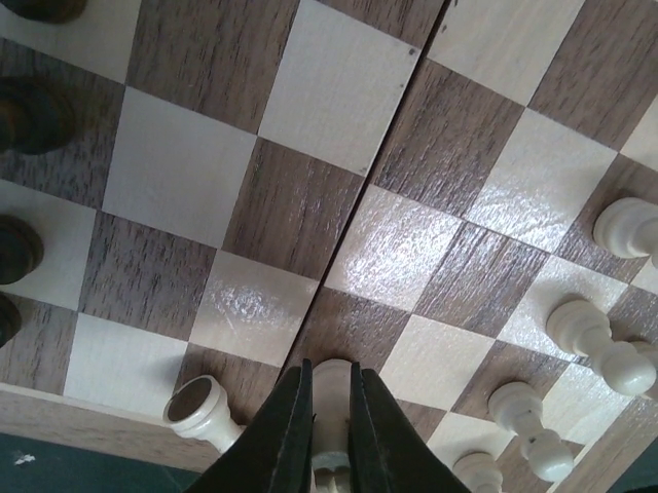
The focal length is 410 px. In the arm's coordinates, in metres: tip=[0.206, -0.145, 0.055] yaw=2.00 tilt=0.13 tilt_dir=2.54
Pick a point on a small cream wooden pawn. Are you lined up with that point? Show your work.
Small cream wooden pawn: pixel (627, 226)
Spot straight below the gripper: (333, 388)
Error right in the picture ≈ 0.077 m
Error up in the picture ≈ 0.034 m
Picture right, in the arm's axes = (cos(yaw), sin(yaw)) = (cos(2.00), sin(2.00)) = (-0.416, 0.909)
Picture up, in the arm's axes = (-sin(yaw), cos(yaw)) = (-0.909, -0.416)
Move = error right · picture right + error up · picture up = 0.077 · (-0.416, 0.909) + 0.034 · (-0.909, -0.416) = (-0.063, 0.056) m
Goal = tip + move = (0.206, -0.145) + (-0.063, 0.056) = (0.143, -0.089) m
Distance to move = √((-0.063)² + 0.056²) = 0.084 m
Lined up (within 0.02 m)? 0.084 ≥ 0.02, so no
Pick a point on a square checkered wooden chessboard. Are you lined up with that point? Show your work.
Square checkered wooden chessboard: pixel (293, 180)
Spot straight below the gripper: (333, 388)
Error right in the picture ≈ -0.007 m
Error up in the picture ≈ 0.045 m
Picture right, in the arm's axes = (cos(yaw), sin(yaw)) = (cos(2.00), sin(2.00)) = (-0.416, 0.909)
Picture up, in the arm's axes = (-sin(yaw), cos(yaw)) = (-0.909, -0.416)
Move = error right · picture right + error up · picture up = -0.007 · (-0.416, 0.909) + 0.045 · (-0.909, -0.416) = (-0.038, -0.025) m
Goal = tip + move = (0.206, -0.145) + (-0.038, -0.025) = (0.168, -0.170) m
Distance to move = √((-0.038)² + (-0.025)²) = 0.045 m
Lined up (within 0.02 m)? 0.045 ≥ 0.02, so no
